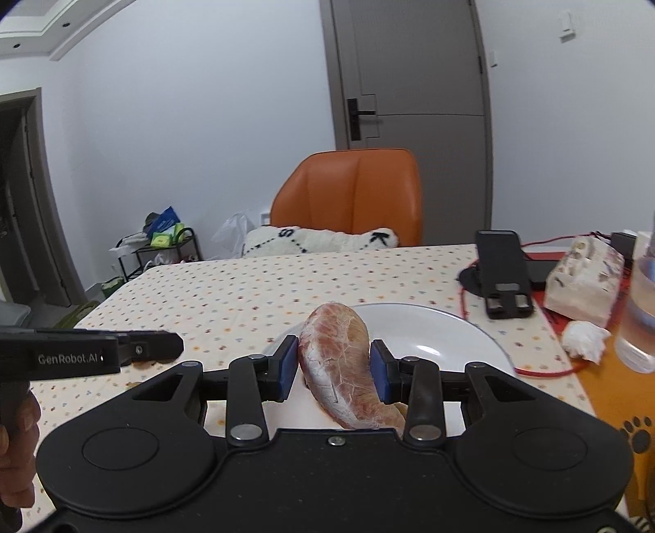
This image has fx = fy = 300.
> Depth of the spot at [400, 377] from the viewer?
0.094 meters
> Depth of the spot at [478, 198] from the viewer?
1.626 meters
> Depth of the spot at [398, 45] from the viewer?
1.306 meters
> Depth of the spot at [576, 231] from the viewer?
0.811 meters
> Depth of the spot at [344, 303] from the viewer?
0.386 meters
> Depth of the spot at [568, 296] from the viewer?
0.271 meters
